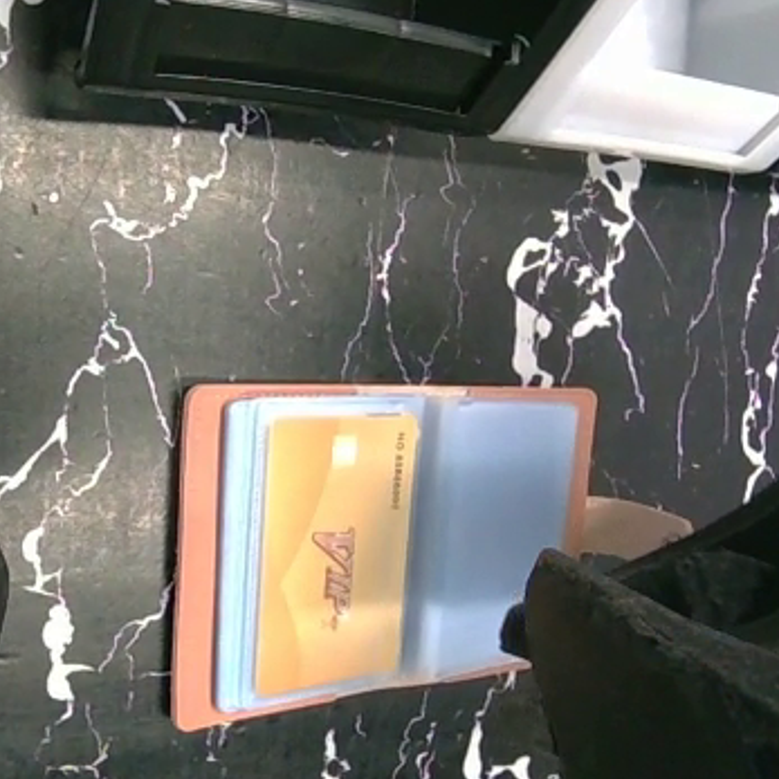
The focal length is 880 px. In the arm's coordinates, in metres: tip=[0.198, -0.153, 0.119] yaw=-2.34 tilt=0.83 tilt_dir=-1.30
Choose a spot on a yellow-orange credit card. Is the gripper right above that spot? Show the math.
Yellow-orange credit card: pixel (340, 470)
Going straight down, the gripper lands at: (81, 459)
Gap right in the picture ≈ 0.076 m
Gap up in the picture ≈ -0.008 m
Picture right, in the arm's axes = (cos(yaw), sin(yaw)) = (cos(-2.34), sin(-2.34)) = (-0.696, -0.718)
Picture up, in the arm's axes = (-sin(yaw), cos(yaw)) = (0.718, -0.696)
Move = gap right × picture right + gap up × picture up = 0.076 × (-0.696, -0.718) + (-0.008) × (0.718, -0.696) = (-0.059, -0.049) m
Goal = tip + move = (0.198, -0.153) + (-0.059, -0.049) = (0.139, -0.202) m
Distance to move = √((-0.059)² + (-0.049)²) = 0.077 m
Lined up (within 0.02 m)? 0.077 ≥ 0.02, so no
